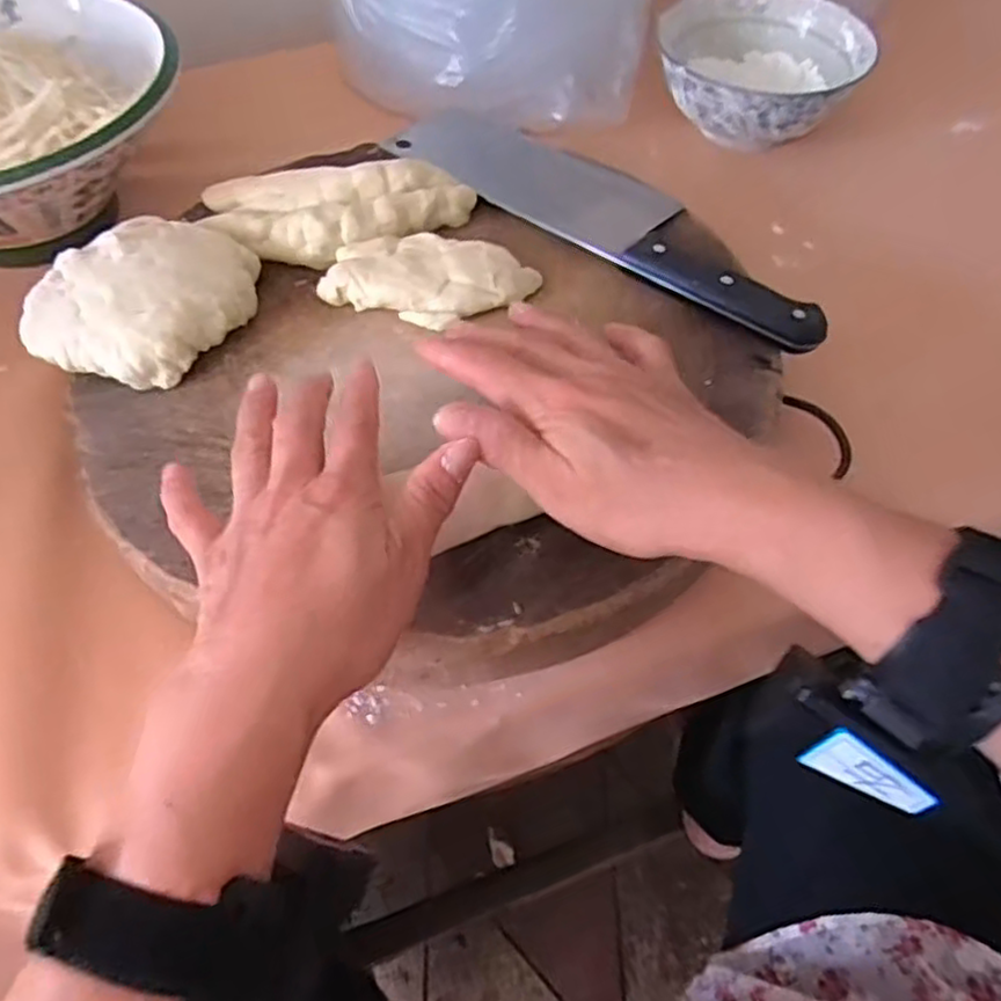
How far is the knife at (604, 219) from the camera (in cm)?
46.3
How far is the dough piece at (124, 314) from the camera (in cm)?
40.6
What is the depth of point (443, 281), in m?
0.418
